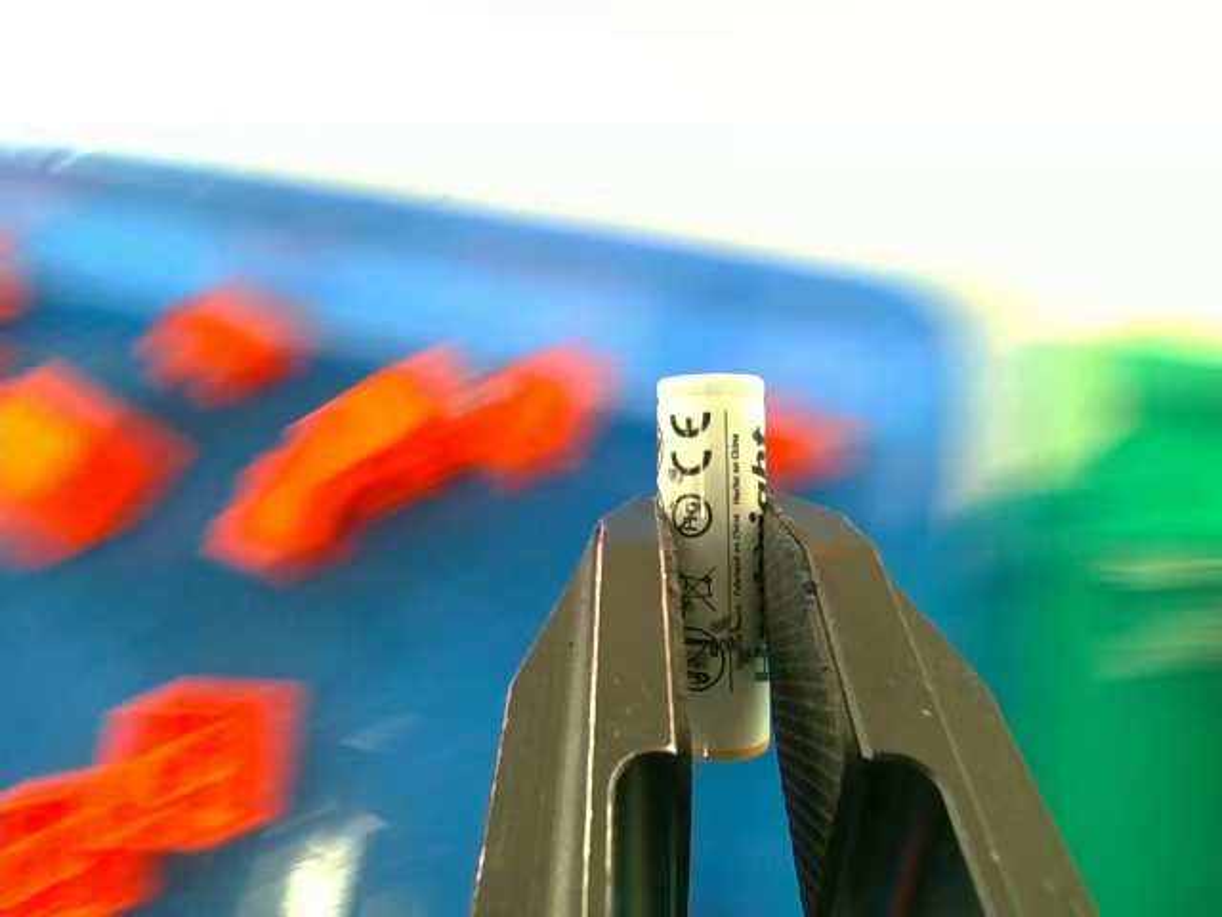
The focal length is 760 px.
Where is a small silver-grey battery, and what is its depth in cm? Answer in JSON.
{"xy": [711, 574], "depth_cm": 9.1}
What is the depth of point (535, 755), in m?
0.059
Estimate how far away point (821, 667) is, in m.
0.065
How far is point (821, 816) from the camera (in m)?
0.064
